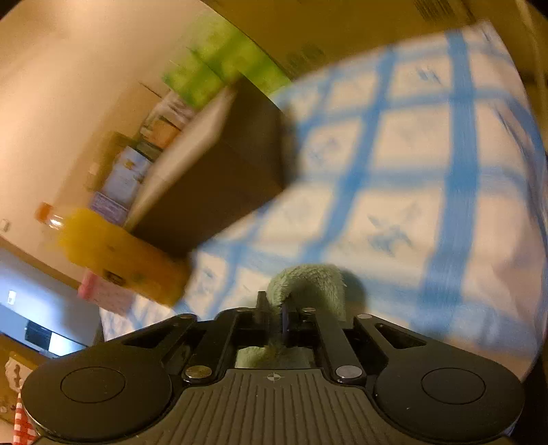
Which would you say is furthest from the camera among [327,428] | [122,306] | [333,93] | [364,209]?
[122,306]

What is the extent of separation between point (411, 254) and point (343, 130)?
19.3cm

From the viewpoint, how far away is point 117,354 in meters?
0.061

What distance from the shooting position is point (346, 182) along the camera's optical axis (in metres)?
0.255

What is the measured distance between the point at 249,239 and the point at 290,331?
233 millimetres

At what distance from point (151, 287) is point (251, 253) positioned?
182 mm

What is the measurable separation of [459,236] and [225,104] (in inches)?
11.92

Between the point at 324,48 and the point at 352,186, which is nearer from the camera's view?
the point at 352,186

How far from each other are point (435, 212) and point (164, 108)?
0.765m

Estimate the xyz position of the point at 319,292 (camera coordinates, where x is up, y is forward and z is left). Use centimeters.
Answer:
(-3.4, 14.8, -2.7)

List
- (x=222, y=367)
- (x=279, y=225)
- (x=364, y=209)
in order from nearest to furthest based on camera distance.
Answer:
(x=222, y=367) < (x=364, y=209) < (x=279, y=225)

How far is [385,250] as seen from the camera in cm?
19.1

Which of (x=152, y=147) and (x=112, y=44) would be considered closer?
(x=152, y=147)

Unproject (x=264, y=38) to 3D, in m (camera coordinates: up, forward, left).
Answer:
(0.397, 0.402, 0.019)

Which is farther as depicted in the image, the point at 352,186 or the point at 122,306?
the point at 122,306

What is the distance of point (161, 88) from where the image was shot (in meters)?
1.584

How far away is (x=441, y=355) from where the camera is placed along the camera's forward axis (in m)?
0.061

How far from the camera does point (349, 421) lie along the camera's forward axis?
0.142 ft

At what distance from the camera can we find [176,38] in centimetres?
103.7

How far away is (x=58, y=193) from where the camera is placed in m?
1.290

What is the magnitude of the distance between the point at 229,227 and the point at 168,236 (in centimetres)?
10.6

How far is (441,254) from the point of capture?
15.3 cm

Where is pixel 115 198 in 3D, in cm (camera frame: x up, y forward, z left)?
(16.3, 94.8, 68.7)
